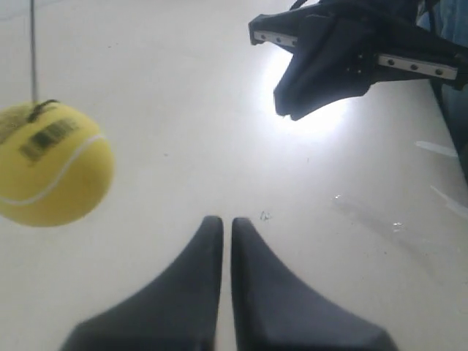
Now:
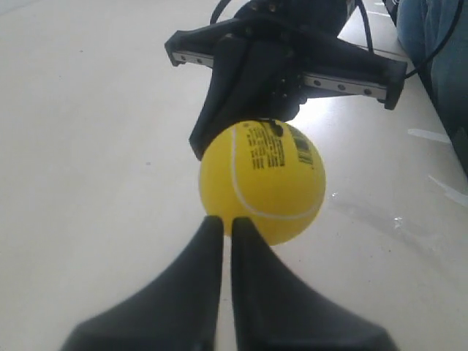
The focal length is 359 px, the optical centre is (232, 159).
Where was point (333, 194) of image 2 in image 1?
[337, 196]
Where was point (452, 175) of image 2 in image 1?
[455, 187]
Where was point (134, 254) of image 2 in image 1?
[147, 235]
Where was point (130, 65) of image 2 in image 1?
[154, 63]
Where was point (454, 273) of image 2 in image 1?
[446, 278]
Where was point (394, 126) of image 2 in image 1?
[403, 138]
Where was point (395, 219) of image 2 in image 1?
[395, 224]
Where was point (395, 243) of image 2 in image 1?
[392, 246]
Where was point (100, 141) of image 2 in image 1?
[122, 131]
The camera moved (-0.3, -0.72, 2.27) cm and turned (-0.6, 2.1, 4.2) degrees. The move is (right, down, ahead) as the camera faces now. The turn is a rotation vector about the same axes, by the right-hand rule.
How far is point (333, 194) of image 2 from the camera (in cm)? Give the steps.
Match in image 1: (337, 196)
Lens distortion: small
Without the rotation = (337, 196) rotated by (0.6, -2.1, -4.2) degrees = (325, 185)
Shift in y = 185 - 194 = -9 px, too small to triangulate
Depth by eye ≈ 35.5 cm
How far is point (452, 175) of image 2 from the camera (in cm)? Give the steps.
Match in image 1: (455, 187)
Lens distortion: small
Without the rotation = (455, 187) rotated by (0.6, -2.1, -4.2) degrees = (438, 167)
Shift in x = 438 - 452 = -14 px
Pixels from centre = 438 - 232 = 206 px
Depth = (focal length × move right - pixels from centre × move ahead) / shift = (359 × (-0.3) - 206 × 2.27) / (-14) = (-107.7 - 467.62) / (-14) = -575.32 / (-14) = 41.1 cm
